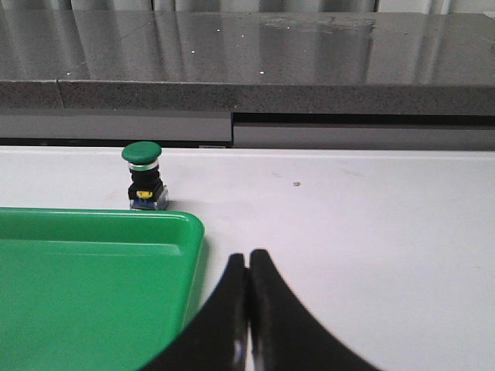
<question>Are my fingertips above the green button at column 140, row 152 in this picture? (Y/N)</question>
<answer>N.</answer>
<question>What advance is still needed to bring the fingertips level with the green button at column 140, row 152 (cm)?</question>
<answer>The green button at column 140, row 152 is 25.7 centimeters ahead.</answer>
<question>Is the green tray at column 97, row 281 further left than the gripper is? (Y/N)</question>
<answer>Y</answer>
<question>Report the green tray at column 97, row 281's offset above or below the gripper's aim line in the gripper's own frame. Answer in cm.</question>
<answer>The up/down offset of the green tray at column 97, row 281 from the tool axis, in the gripper's own frame, is 12.9 centimeters down.</answer>
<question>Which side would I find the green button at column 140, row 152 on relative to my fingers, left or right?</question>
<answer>Left, no doubt.</answer>
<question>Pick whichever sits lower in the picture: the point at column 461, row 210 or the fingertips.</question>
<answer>In the picture, the fingertips appear lower than the point at column 461, row 210.</answer>
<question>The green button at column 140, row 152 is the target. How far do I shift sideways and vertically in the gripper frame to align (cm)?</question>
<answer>You'd move 10.7 centimeters to the left and 3.7 centimeters down.</answer>
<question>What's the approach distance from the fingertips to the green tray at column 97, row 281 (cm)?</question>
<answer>About 17.8 centimeters.</answer>
